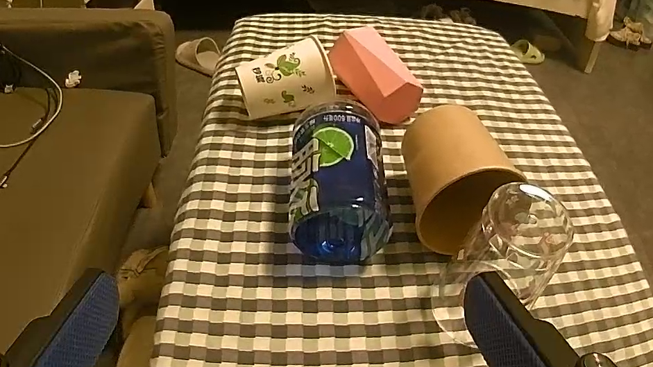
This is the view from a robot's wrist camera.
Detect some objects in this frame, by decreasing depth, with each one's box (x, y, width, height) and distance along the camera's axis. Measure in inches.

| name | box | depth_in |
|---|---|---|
| slipper | [511, 39, 34, 25] | 58.5 |
| slipper | [176, 37, 45, 39] | 56.1 |
| pink box | [328, 26, 95, 98] | 15.7 |
| white paper cup | [236, 36, 101, 83] | 14.5 |
| brown paper cup | [402, 105, 123, 150] | 10.2 |
| blue plastic bottle | [289, 101, 103, 163] | 10.0 |
| clear plastic cup | [431, 182, 143, 165] | 7.9 |

